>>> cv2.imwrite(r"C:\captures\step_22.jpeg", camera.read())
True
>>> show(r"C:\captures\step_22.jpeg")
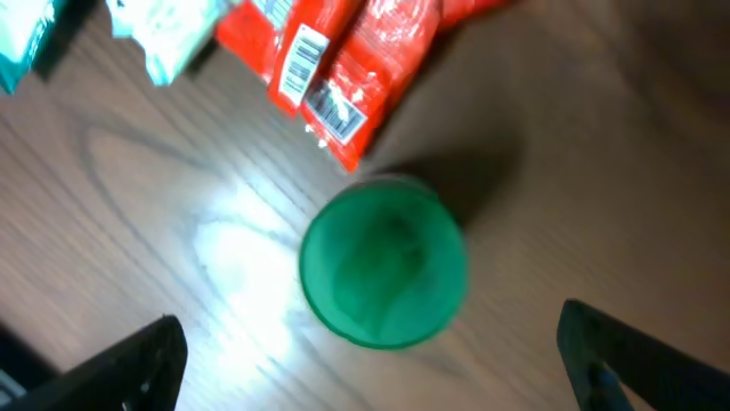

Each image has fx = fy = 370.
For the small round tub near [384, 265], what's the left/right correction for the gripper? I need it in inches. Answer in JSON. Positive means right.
{"right_in": 0.3}
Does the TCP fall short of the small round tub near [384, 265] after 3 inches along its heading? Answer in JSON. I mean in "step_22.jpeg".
{"answer": false}
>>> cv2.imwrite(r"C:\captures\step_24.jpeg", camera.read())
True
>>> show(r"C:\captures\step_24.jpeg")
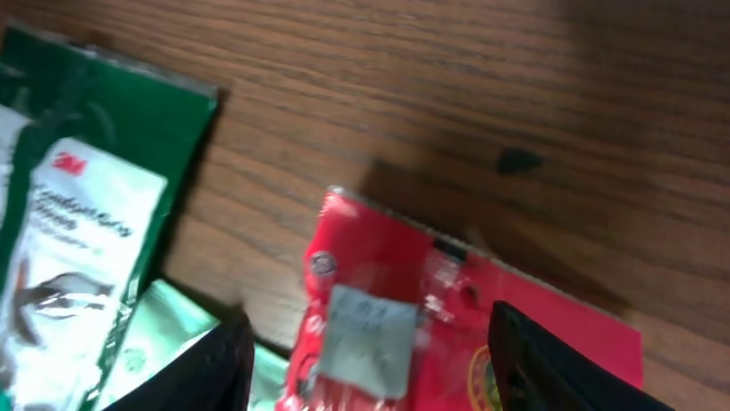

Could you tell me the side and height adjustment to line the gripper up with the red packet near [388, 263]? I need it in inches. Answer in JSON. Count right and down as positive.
{"right_in": 0.3, "down_in": -0.2}
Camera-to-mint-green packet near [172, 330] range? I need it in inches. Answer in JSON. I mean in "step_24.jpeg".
{"answer_in": 6.1}
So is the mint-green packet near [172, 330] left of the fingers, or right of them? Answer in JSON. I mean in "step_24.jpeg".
{"answer": "left"}
